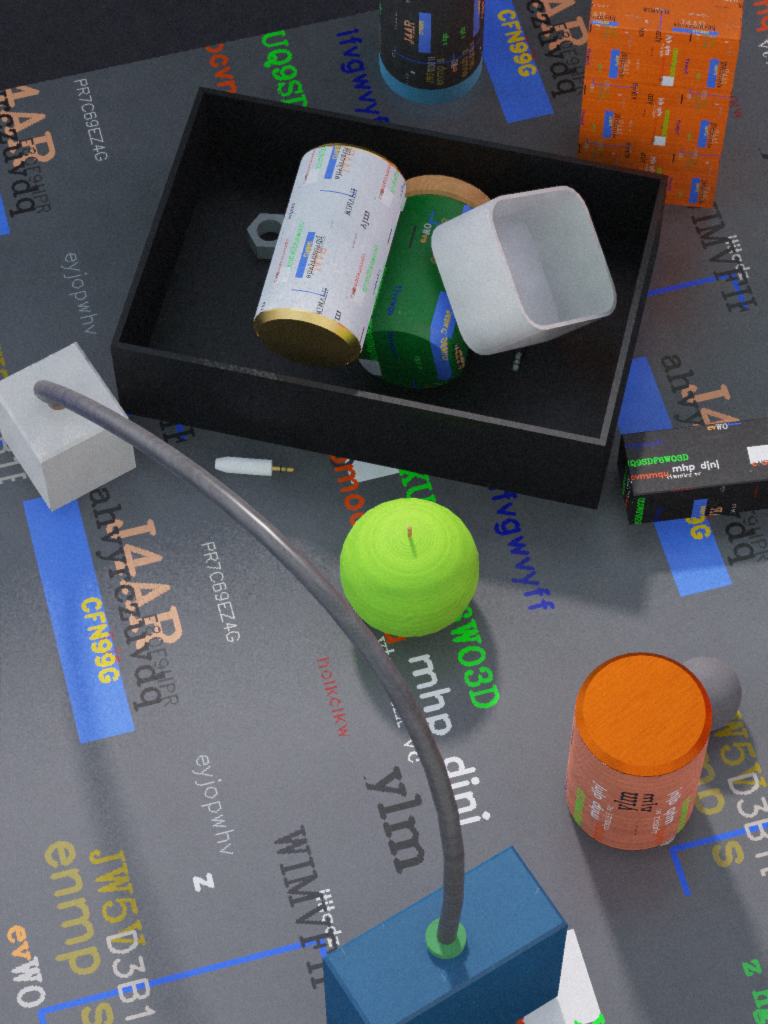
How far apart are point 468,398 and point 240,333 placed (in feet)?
0.493

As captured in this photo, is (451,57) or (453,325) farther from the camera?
(451,57)

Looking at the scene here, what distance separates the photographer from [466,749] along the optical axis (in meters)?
1.618

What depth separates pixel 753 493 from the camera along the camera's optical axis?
1.676m

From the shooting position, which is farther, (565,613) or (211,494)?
(565,613)

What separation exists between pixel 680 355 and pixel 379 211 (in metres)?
0.221

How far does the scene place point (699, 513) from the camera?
66.50 inches

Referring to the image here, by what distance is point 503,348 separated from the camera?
1.685 meters

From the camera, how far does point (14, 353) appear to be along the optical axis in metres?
1.754

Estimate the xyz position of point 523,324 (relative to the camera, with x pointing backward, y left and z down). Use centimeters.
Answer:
(-165.3, -8.2, -11.1)

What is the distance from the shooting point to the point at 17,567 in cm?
167.8

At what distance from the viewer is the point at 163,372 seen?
1679 millimetres

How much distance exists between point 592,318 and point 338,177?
0.576ft

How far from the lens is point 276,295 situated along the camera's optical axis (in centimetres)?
164.3

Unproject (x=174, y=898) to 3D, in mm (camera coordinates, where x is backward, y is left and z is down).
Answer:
(-1573, 118, 217)

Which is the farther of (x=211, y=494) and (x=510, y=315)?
(x=510, y=315)

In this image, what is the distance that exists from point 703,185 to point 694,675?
0.398m

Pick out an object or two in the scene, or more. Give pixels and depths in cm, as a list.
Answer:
- tray (523,269): 173.5 cm
- plug (249,466): 170.2 cm
